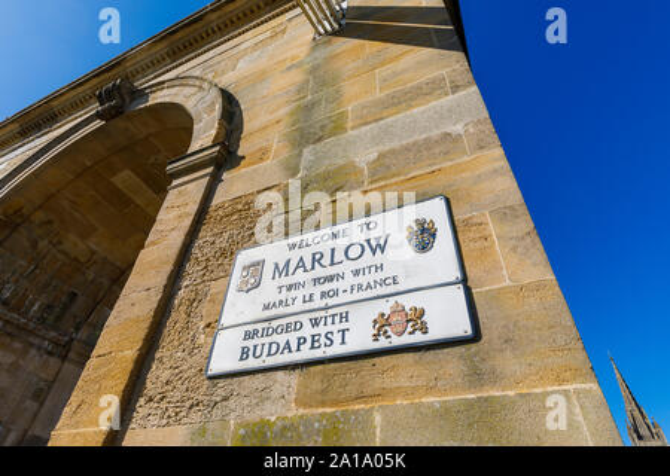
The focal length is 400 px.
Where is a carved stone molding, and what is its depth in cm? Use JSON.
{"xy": [197, 161], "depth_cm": 262.3}
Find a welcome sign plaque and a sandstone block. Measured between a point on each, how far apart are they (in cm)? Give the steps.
Welcome sign plaque: pixel (344, 292), depth ≈ 148.9 cm
Sandstone block: pixel (308, 430), depth ≈ 126.6 cm
Difference in the image plane ≈ 42.4 cm
Depth difference = 148.9 − 126.6 = 22.3 cm
Total distance = √(difference in the image plane² + depth difference²) = √(42.4² + 22.3²) = 47.9 cm
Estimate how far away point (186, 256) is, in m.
2.121
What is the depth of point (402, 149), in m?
1.930
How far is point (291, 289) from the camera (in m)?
1.615
